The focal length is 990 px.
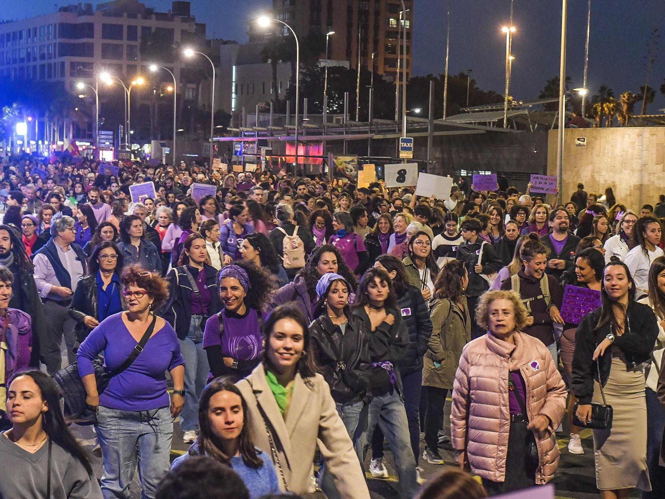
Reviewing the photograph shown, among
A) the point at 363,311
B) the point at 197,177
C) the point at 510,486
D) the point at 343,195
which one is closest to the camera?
the point at 510,486

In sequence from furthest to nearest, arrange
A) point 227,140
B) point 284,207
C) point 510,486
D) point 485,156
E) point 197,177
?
point 227,140 → point 485,156 → point 197,177 → point 284,207 → point 510,486

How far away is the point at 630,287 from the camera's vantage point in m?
6.56

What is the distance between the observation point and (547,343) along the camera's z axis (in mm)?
8403

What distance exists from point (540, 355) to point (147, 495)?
2.54 m

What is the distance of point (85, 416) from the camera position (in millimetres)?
6103

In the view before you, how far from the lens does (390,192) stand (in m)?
24.3

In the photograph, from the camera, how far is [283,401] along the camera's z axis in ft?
14.8

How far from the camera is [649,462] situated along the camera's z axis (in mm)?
6505

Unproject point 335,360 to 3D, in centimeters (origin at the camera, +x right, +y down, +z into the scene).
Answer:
(2, 70, 630)

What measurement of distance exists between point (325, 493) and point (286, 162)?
4286 centimetres

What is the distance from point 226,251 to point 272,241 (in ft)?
1.90

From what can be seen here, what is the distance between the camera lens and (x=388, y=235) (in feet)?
43.4

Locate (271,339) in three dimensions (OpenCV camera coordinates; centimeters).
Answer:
(-28, 42, 457)

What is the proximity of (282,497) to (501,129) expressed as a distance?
122 feet

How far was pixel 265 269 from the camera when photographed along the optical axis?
884cm

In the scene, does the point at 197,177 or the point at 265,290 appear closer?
the point at 265,290

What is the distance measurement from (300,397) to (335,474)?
1.35 feet

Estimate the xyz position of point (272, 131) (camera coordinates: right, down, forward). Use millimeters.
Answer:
(-3884, -7661, 64420)

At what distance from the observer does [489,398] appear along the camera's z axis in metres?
5.67

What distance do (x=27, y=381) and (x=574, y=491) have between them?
4.30m

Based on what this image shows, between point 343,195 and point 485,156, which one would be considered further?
point 485,156
